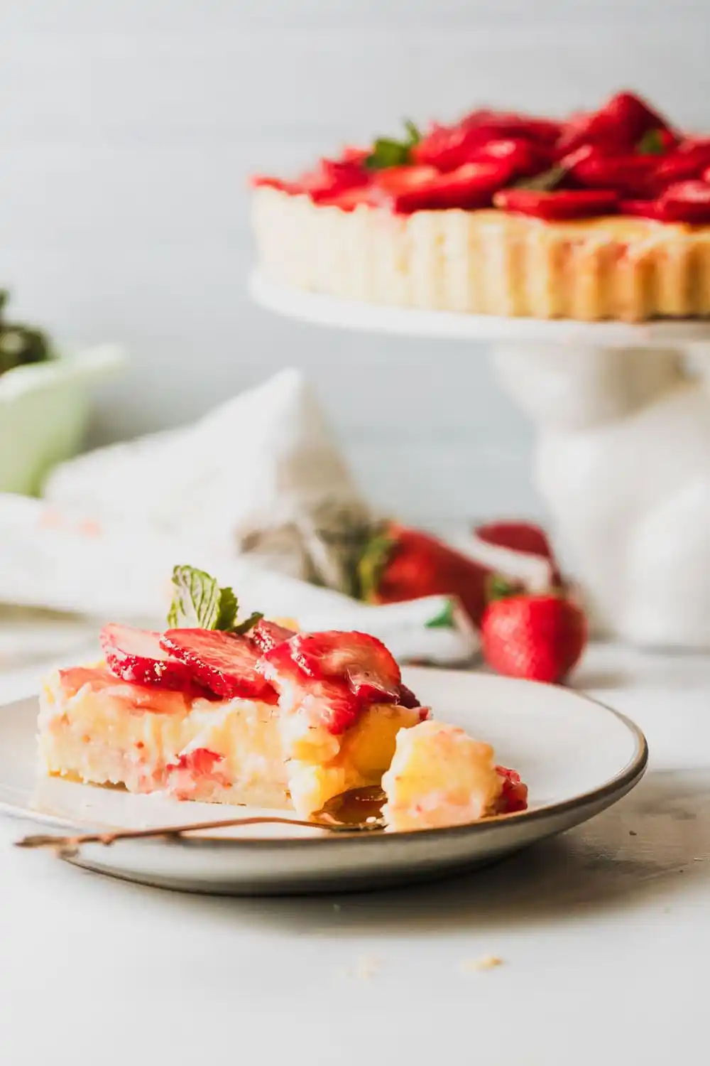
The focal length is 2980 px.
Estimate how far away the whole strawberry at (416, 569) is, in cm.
103.0
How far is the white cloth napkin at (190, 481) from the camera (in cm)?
106.8
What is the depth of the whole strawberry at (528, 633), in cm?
95.6
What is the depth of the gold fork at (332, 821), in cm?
71.6
